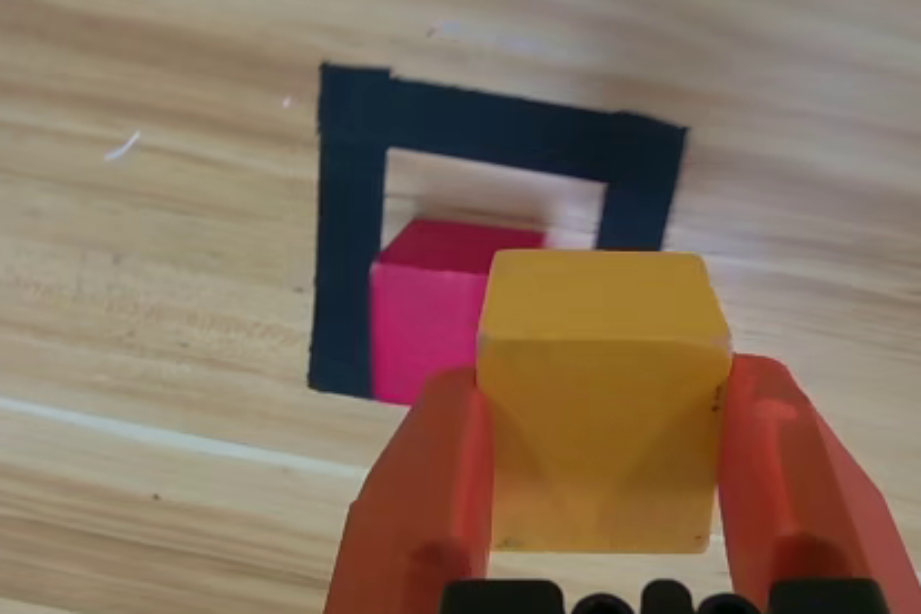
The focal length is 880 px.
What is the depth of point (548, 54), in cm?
23.2
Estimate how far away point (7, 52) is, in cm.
24.5
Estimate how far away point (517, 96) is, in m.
0.237
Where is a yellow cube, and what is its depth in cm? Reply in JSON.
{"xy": [603, 345], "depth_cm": 13.3}
